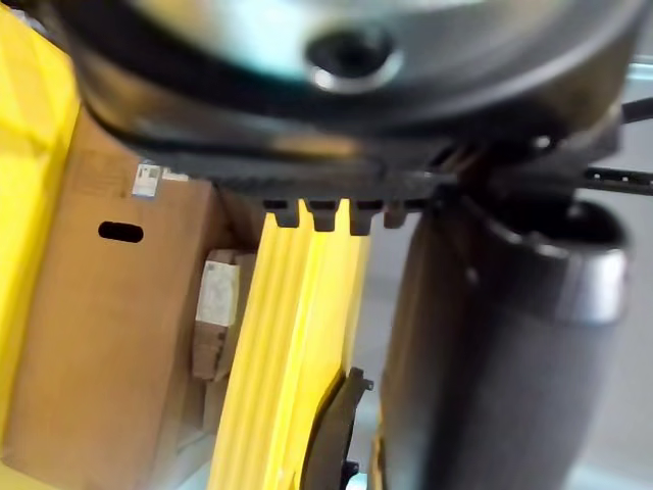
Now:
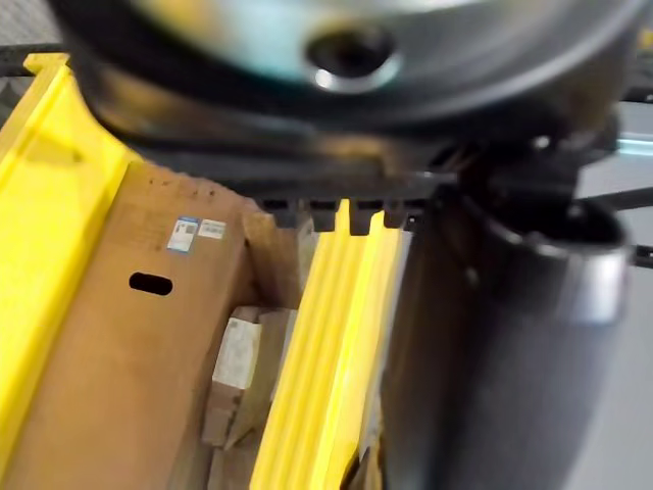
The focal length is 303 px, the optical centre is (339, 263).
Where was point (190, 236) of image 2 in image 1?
[154, 180]
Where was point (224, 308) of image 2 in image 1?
[199, 252]
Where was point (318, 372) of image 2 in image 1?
[283, 293]
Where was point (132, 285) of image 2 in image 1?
[102, 234]
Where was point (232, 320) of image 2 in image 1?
[208, 263]
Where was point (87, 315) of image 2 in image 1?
[61, 268]
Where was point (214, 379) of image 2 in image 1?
[197, 318]
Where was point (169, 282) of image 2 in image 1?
[140, 229]
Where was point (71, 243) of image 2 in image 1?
[32, 195]
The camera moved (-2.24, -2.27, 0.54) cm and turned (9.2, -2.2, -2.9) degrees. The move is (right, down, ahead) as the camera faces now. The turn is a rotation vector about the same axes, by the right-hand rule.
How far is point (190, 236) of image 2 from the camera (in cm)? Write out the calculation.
In image 1: (154, 180)
Lens distortion: small
Without the rotation = (154, 180) rotated by (-9.2, 2.2, 2.9) degrees = (178, 223)
Disparity in y = 223 - 236 = -13 px
Pixels from centre = 223 - 263 = -40 px
Depth = (focal length · move down - pixels from centre · move ahead) / disparity = (303 · (-2.27) - (-40) · 0.54) / (-13) = (-687.81 - (-21.6)) / (-13) = -666.21 / (-13) = 51.2 cm
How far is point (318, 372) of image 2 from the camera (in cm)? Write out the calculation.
In image 1: (283, 293)
Lens distortion: small
Without the rotation = (283, 293) rotated by (-9.2, 2.2, 2.9) degrees = (291, 340)
Disparity in y = 340 - 372 = -32 px
Pixels from centre = 340 - 263 = 77 px
Depth = (focal length · move down - pixels from centre · move ahead) / disparity = (303 · (-2.27) - 77 · 0.54) / (-32) = (-687.81 - 41.58) / (-32) = -729.39 / (-32) = 22.8 cm
